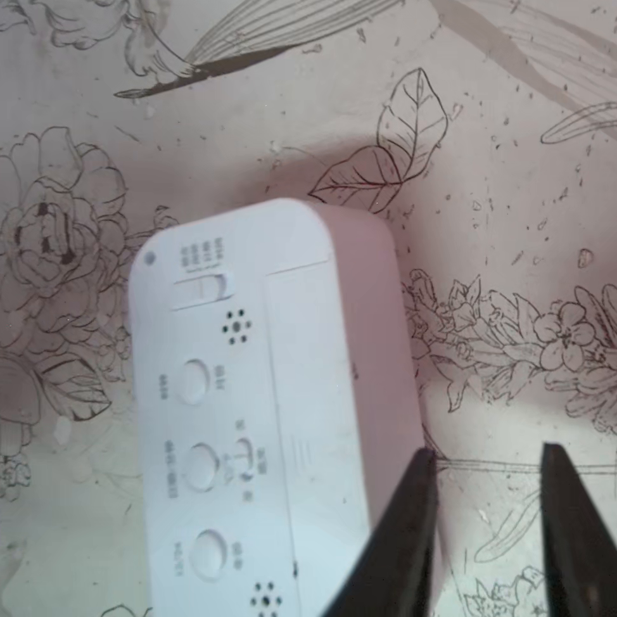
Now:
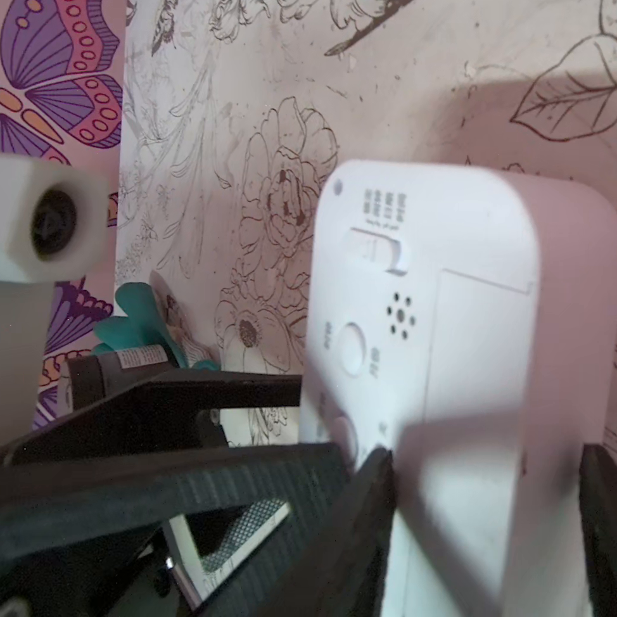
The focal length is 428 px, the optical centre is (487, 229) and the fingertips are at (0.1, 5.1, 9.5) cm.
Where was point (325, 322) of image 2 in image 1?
[158, 375]
